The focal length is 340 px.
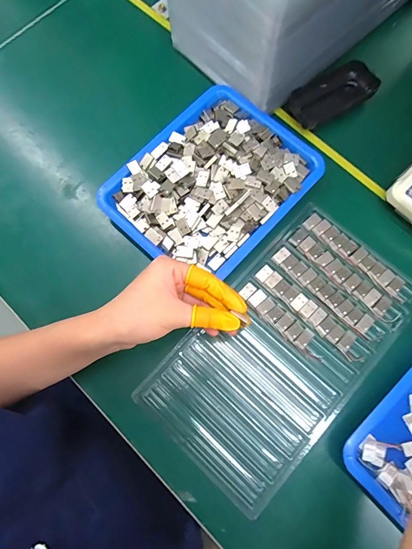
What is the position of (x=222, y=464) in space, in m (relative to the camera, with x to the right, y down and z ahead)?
(0.016, 0.190, 0.335)

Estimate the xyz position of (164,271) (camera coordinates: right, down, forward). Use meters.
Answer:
(-0.036, -0.003, 0.293)

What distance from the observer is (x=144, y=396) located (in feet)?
1.128

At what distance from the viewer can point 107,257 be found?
391 mm

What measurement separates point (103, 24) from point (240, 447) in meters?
0.574

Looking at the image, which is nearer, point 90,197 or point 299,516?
point 299,516

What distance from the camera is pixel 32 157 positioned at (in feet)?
1.384

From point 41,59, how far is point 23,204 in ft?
0.740

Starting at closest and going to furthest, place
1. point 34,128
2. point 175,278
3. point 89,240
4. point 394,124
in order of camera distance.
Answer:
point 175,278
point 89,240
point 34,128
point 394,124

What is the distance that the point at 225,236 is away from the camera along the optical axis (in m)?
0.379

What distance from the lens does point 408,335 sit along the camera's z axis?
1.175 feet

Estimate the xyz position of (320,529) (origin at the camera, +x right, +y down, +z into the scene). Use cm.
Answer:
(11.5, 25.6, 33.7)

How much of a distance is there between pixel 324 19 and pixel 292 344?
13.06 inches

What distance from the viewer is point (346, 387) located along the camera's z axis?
1.129 feet

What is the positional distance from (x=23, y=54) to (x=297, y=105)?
1.279ft

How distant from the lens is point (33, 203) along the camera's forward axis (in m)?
0.409

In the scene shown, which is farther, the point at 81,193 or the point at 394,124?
the point at 394,124

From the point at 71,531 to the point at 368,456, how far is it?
0.871 feet

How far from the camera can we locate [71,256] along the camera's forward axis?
1.277 feet

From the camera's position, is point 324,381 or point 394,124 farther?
point 394,124

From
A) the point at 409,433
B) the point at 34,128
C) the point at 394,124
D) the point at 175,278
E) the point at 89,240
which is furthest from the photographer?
the point at 394,124

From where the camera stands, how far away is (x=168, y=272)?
293mm

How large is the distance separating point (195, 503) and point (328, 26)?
1.651 ft
